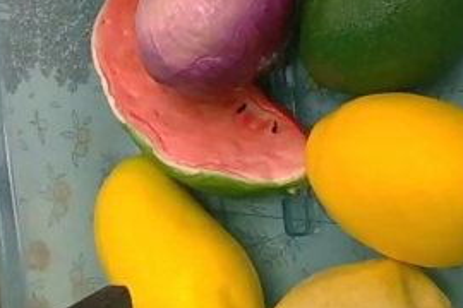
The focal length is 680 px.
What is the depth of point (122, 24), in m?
0.327
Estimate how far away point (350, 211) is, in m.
0.262
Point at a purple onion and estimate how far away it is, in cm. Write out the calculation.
Pixel: (216, 4)
Endpoints: (138, 10), (294, 10)
Size in the image = 294 - 138 = 156 px
Physical size ≈ 6.3 cm
Distance from the camera = focal length · physical size / size in the image = 680 · 6.3 / 156 = 27.5 cm
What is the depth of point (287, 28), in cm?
28.0
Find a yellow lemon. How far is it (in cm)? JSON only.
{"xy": [410, 171], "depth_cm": 24.3}
